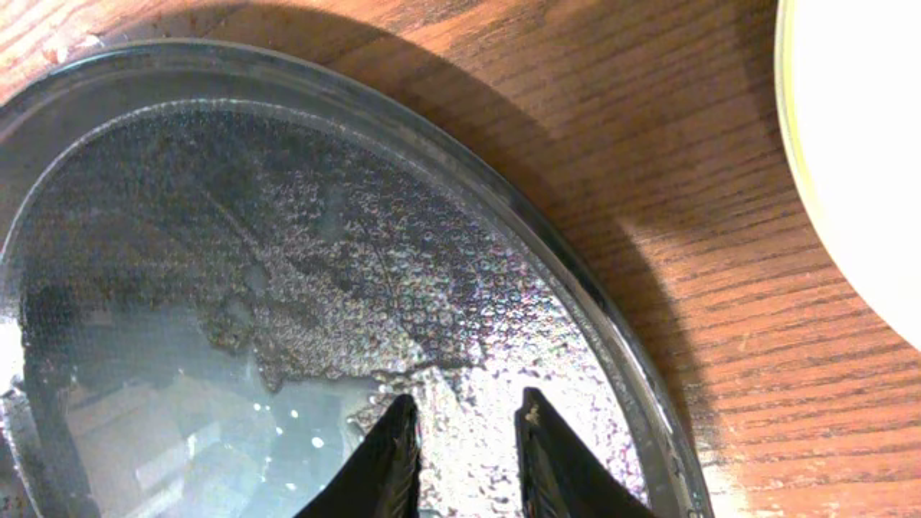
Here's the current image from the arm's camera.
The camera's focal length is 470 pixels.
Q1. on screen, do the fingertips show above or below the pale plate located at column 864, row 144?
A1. In the picture, the fingertips are below the pale plate located at column 864, row 144.

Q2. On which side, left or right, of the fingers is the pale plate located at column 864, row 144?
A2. Right, no doubt.

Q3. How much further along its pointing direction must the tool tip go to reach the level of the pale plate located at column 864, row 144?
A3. 3.1 cm or so.

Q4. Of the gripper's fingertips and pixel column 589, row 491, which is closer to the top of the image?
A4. The gripper's fingertips are closer to the top edge than pixel column 589, row 491.

